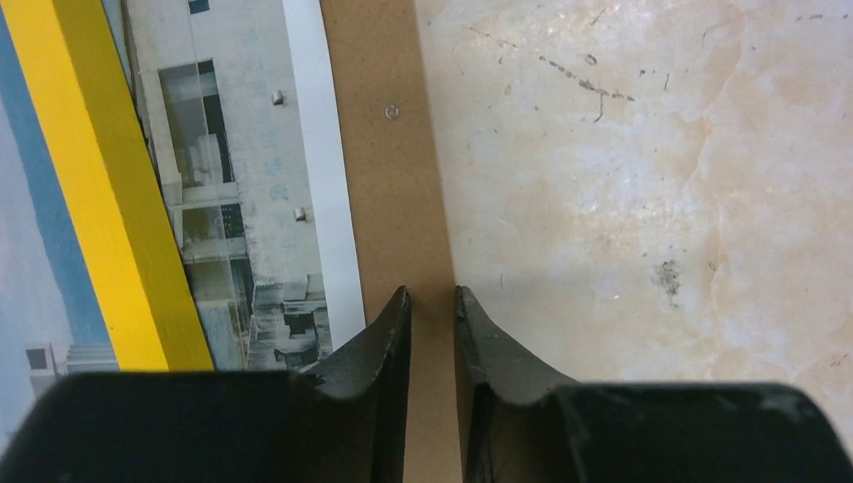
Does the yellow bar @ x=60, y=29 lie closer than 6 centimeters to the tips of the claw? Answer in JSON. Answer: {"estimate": false}
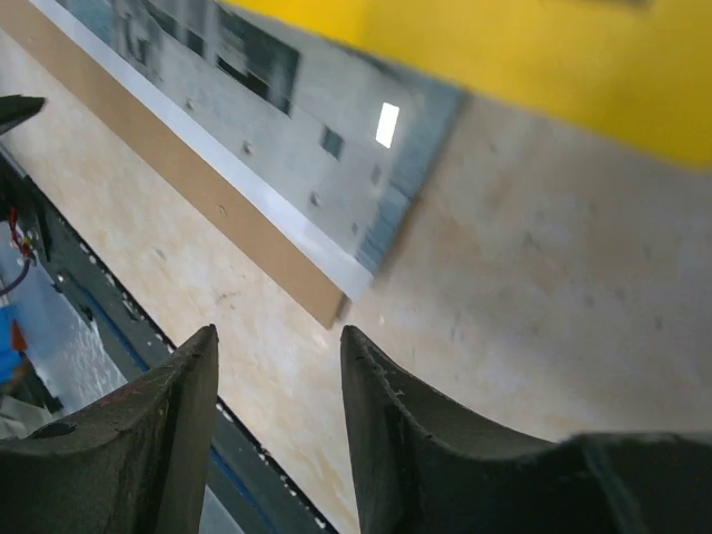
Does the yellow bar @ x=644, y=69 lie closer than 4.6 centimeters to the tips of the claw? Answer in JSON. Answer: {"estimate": false}
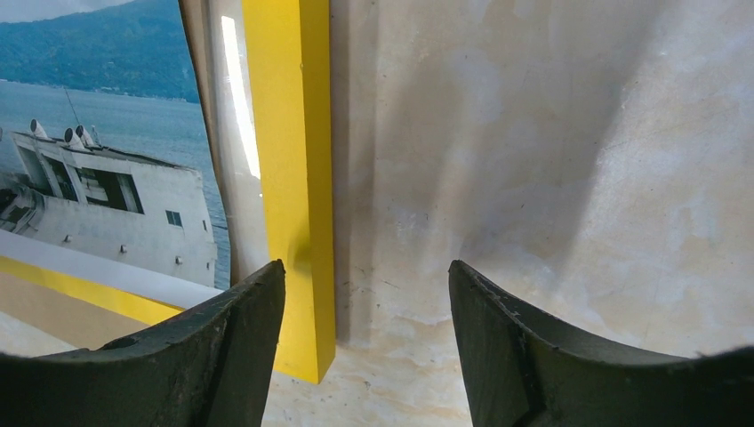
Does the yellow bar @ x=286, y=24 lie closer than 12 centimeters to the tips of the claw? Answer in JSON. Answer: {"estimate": true}
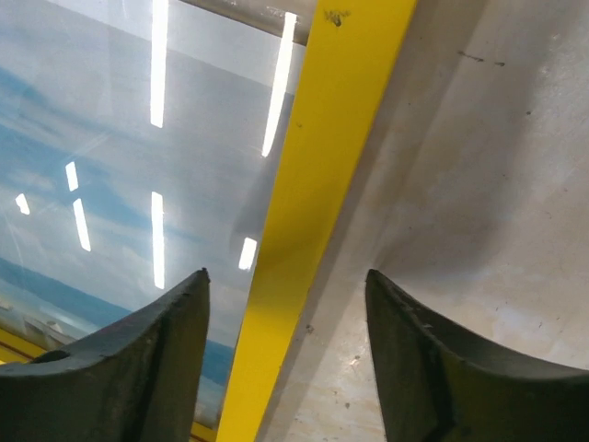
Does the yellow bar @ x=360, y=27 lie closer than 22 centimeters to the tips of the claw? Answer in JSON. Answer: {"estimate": true}
